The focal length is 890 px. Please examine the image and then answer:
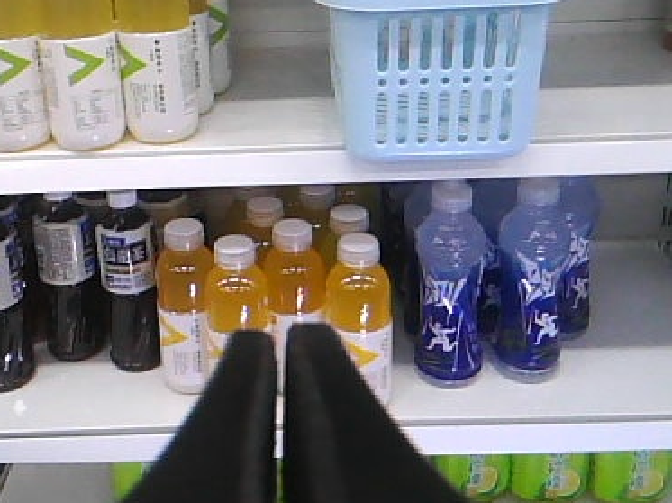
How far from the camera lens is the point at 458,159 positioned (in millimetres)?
746

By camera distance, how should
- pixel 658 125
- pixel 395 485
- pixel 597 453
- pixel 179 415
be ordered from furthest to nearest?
pixel 597 453, pixel 179 415, pixel 658 125, pixel 395 485

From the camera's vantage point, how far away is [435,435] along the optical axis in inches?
36.16

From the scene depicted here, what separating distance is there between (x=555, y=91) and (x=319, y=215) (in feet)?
0.89

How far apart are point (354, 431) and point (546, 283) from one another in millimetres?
866

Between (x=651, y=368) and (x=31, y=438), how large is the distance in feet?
2.15

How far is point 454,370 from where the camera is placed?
960mm

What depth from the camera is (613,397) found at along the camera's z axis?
0.96 metres

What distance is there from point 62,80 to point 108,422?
367 mm

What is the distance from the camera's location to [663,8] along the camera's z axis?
3.554 feet

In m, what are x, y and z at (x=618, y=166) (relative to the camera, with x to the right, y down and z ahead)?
(0.246, -0.075, 0.793)

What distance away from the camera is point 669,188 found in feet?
3.96

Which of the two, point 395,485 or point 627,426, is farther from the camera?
point 627,426

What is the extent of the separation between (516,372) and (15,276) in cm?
53.7

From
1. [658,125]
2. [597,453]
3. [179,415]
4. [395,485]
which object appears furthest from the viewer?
[597,453]

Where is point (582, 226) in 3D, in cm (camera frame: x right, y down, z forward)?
(26.7, -2.8, 99.0)

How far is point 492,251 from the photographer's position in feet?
3.12

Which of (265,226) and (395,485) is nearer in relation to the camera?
(395,485)

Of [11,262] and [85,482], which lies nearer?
[11,262]

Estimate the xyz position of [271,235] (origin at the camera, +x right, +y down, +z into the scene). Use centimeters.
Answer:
(-6.7, -1.6, 91.9)

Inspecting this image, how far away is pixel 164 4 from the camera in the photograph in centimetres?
73.0

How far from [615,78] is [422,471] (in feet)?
3.02

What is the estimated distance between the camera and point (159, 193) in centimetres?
94.9
